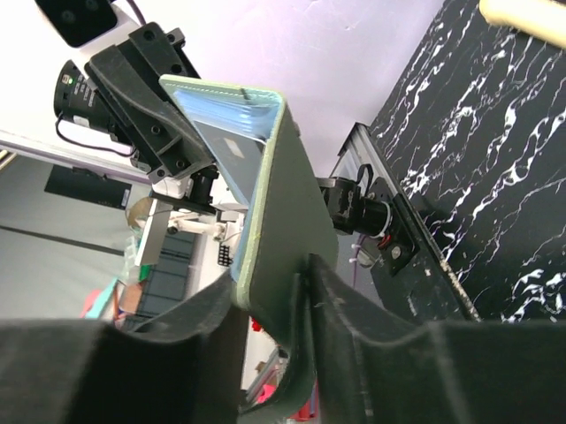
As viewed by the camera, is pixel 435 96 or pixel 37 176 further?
pixel 37 176

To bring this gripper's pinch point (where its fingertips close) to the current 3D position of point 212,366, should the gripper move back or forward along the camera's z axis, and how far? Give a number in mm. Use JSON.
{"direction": "back", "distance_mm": 88}

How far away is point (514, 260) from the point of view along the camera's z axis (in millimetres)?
359

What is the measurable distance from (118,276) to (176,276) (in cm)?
48.2

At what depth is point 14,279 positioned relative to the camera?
8.563ft

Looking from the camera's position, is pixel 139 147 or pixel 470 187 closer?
pixel 139 147

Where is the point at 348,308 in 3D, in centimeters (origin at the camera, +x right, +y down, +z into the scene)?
(1.6, 2.3, 8.7)

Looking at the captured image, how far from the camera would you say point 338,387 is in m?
0.068

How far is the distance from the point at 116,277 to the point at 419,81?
266.0 centimetres

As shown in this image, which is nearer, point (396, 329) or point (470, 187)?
point (396, 329)

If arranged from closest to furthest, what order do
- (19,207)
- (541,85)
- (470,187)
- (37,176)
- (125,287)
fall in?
(541,85)
(470,187)
(125,287)
(19,207)
(37,176)

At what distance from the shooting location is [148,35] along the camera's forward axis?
0.243 meters

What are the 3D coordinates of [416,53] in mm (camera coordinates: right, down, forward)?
(253, -308, 652)

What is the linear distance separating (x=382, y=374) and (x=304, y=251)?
0.296ft

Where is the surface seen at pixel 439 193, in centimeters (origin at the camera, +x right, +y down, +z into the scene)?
(22.3, -3.2, 49.5)

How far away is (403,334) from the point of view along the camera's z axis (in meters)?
0.066

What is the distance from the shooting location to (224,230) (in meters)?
1.592

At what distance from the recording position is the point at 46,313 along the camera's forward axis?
8.255ft

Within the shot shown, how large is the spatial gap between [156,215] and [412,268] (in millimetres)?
797

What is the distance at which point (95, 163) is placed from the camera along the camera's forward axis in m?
0.799

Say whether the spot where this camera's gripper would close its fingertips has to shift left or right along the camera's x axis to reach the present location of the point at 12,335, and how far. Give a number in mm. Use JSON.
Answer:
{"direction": "left", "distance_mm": 24}

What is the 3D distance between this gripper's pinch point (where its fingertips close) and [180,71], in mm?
164

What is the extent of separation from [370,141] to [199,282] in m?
2.312

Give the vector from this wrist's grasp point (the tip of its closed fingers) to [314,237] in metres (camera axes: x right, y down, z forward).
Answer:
(0.015, -0.010, 0.003)

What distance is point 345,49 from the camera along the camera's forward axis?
70.2 centimetres

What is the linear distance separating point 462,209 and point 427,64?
308 mm

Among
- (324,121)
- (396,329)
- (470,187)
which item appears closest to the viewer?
(396,329)
